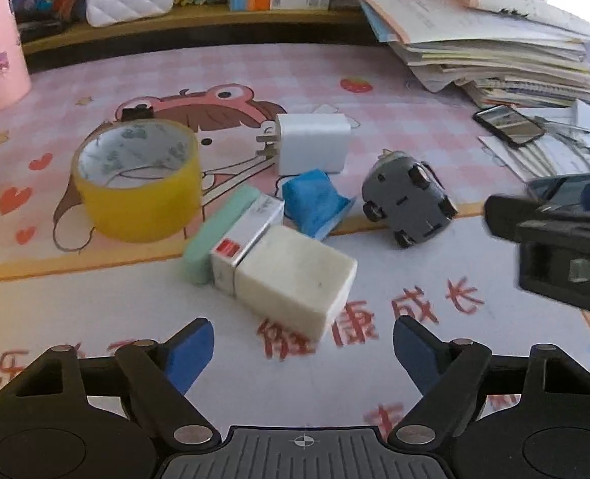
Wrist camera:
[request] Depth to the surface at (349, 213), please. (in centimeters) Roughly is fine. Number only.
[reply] 26
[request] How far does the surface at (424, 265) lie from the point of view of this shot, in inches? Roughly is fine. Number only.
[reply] 9
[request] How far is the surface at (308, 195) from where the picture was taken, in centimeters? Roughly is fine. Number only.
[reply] 23
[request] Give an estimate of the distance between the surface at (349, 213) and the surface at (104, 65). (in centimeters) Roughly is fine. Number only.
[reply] 39
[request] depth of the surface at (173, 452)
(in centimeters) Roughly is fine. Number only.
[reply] 6
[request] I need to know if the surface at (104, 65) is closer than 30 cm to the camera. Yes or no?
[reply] no
